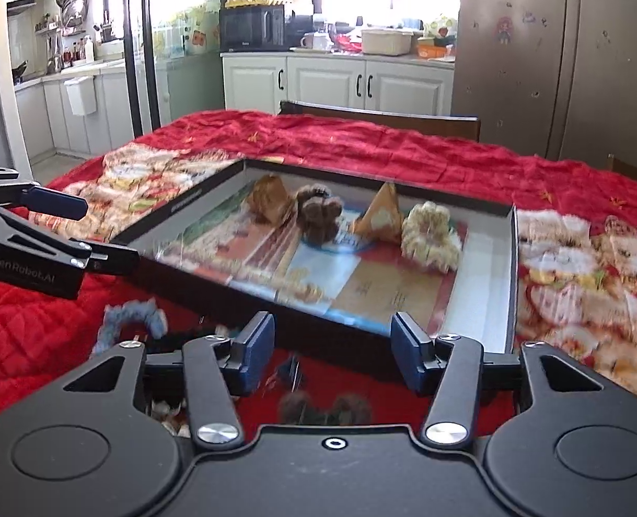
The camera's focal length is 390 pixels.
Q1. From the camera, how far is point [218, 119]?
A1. 73.5 cm

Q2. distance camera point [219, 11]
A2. 200.4 cm

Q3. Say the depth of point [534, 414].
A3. 5.7 cm

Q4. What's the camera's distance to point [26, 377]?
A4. 22.1 cm

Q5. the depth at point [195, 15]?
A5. 191.1 cm

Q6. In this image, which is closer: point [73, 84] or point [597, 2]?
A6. Point [597, 2]

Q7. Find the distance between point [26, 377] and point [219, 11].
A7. 243.7 cm

